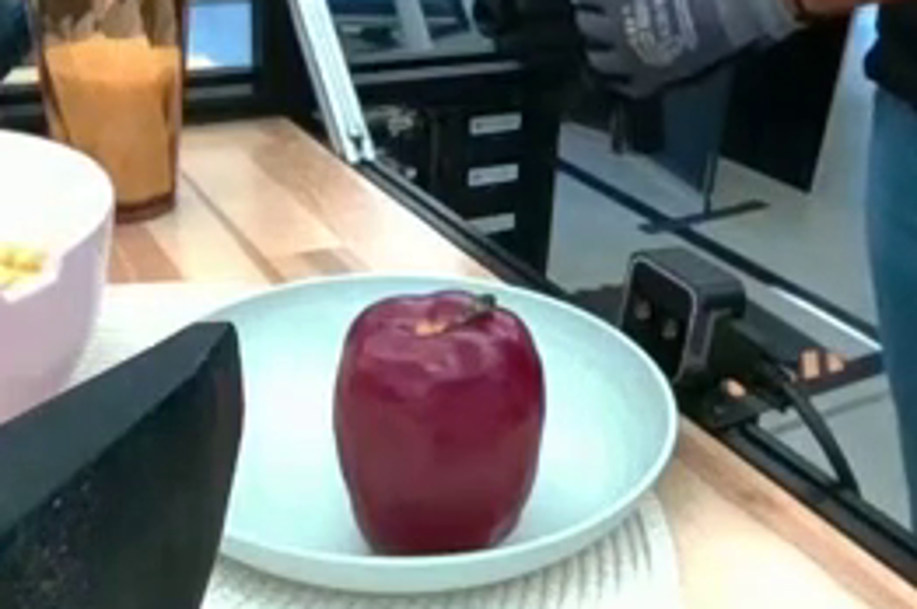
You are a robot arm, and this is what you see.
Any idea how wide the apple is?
63 mm.
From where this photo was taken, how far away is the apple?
325 mm.
